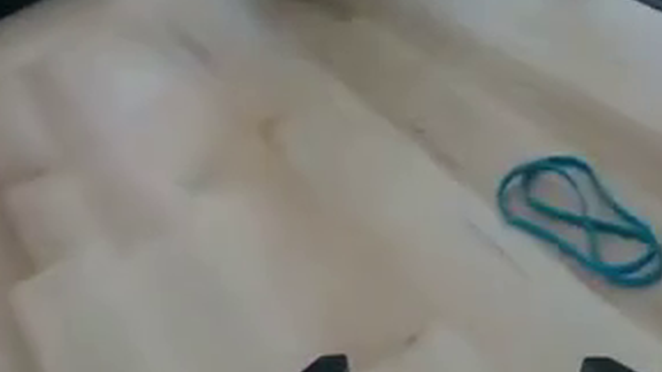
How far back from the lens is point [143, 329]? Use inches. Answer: 12 inches.
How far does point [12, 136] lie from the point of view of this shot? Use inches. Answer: 17 inches.
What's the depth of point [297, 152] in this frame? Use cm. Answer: 35 centimetres.
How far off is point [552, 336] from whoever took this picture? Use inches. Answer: 9 inches.
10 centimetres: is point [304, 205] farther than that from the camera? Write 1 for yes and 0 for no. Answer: 1
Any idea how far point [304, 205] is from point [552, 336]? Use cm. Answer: 12 centimetres.
